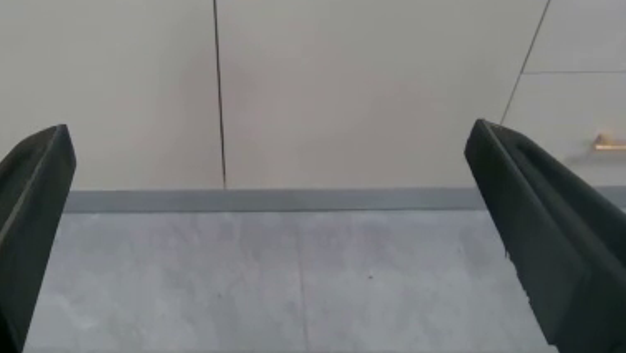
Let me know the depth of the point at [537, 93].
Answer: Looks like 33.1 in.
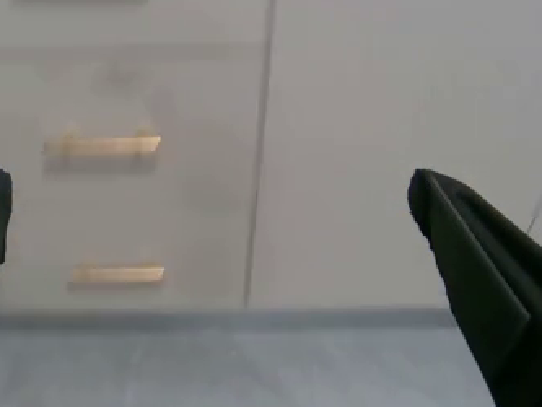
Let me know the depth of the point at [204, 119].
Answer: Looks like 27.4 in.
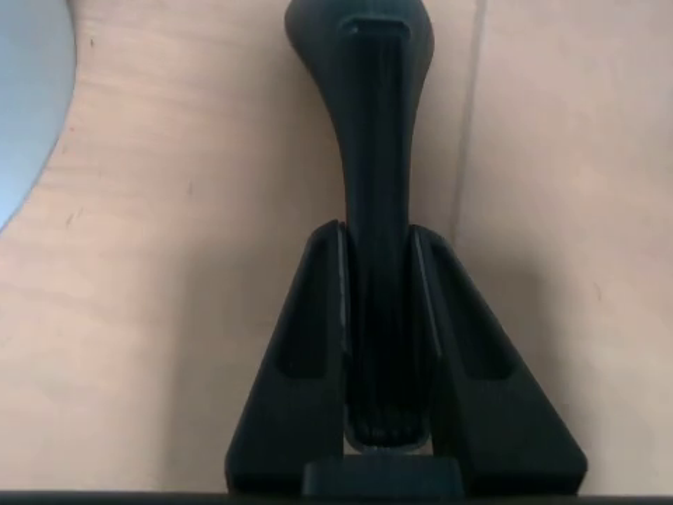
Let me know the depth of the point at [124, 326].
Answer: Looks like 6.1 in.
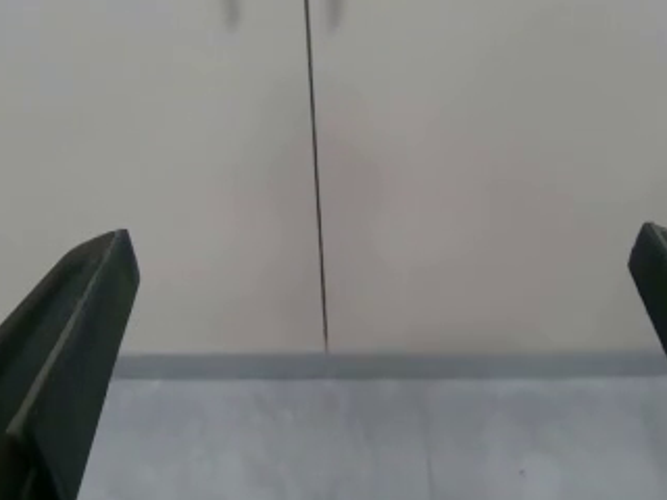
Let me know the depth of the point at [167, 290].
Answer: Looks like 31.1 in.
